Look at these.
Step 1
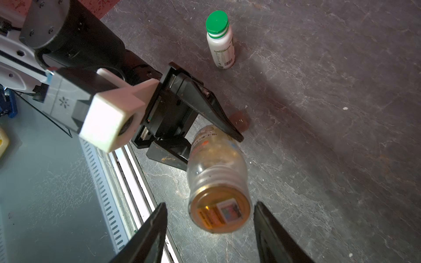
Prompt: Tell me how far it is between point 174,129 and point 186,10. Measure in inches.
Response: about 15.1 inches

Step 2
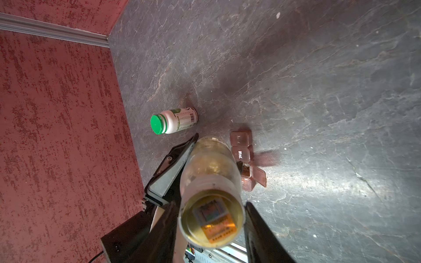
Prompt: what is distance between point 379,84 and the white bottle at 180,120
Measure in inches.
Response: about 12.3 inches

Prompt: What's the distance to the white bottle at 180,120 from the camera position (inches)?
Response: about 13.1 inches

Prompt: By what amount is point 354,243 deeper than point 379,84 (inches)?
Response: about 1.8 inches

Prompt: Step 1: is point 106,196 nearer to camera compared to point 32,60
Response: no

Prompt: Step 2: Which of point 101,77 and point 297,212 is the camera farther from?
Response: point 101,77

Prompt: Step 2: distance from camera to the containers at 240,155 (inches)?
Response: about 11.6 inches

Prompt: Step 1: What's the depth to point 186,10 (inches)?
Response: about 16.5 inches

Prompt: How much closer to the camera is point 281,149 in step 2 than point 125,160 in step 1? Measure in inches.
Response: 4.6 inches

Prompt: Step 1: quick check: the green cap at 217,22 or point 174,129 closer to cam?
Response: point 174,129

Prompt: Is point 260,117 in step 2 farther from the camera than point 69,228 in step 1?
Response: no

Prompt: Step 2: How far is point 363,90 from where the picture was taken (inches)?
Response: about 7.4 inches

